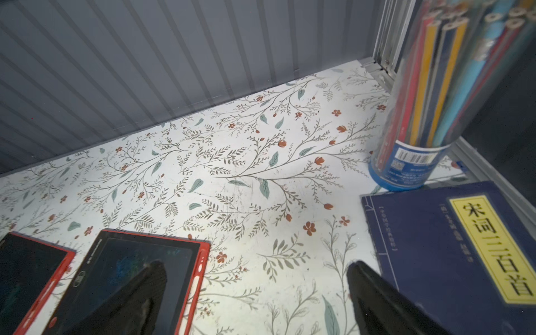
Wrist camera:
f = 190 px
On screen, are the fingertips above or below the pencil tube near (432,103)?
Below
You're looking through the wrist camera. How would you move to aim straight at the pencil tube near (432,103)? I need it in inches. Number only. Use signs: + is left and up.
[-5.6, +2.4]
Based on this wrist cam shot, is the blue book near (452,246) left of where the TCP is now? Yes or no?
No
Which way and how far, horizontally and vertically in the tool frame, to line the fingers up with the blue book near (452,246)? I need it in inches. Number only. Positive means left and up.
[-7.8, -2.7]
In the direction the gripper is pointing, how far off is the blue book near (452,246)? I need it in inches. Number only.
3.0
